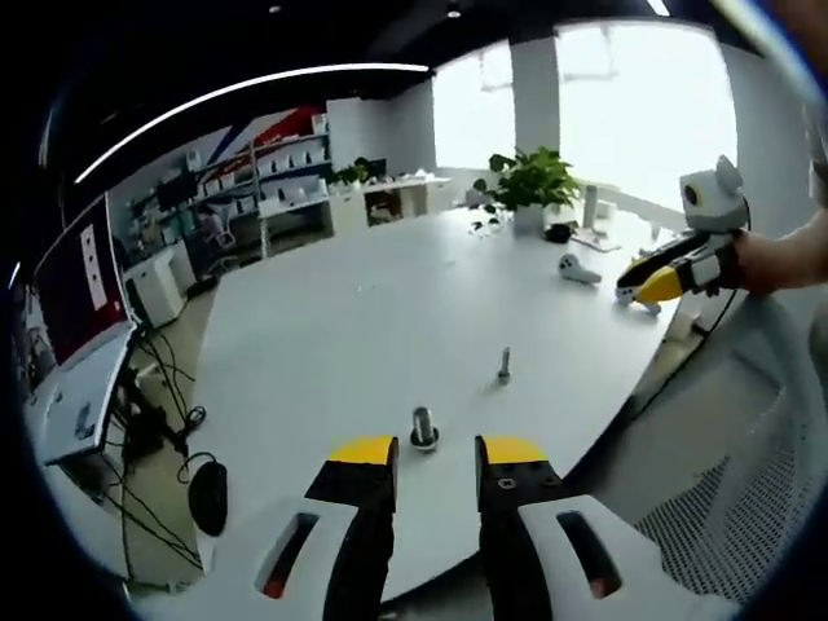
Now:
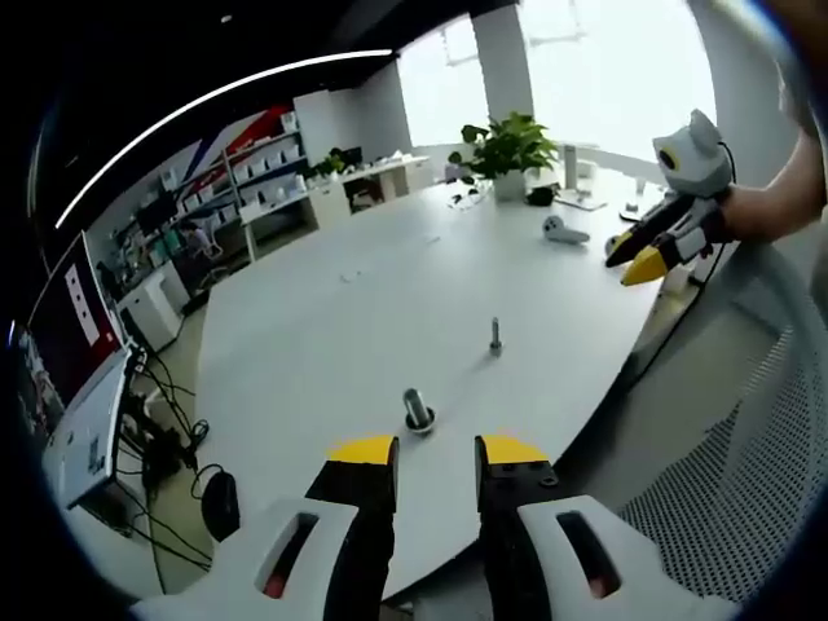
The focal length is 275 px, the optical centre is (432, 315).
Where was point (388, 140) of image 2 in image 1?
[414, 157]
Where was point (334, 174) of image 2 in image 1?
[356, 182]
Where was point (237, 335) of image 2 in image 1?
[245, 328]
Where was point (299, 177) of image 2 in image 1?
[321, 181]
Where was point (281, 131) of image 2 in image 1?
[310, 131]
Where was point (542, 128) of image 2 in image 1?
[567, 166]
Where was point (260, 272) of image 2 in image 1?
[274, 269]
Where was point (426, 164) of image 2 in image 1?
[447, 186]
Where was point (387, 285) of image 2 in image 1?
[402, 301]
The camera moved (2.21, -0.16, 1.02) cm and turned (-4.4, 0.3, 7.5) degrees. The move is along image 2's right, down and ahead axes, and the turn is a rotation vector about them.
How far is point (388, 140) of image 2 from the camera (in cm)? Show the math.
Same point in image 1: (414, 157)
Lens distortion: too large to triangulate
Depth by eye: about 442.3 cm
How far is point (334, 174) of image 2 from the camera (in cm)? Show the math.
Same point in image 1: (356, 182)
Lens distortion: too large to triangulate
Depth by eye: about 314.2 cm
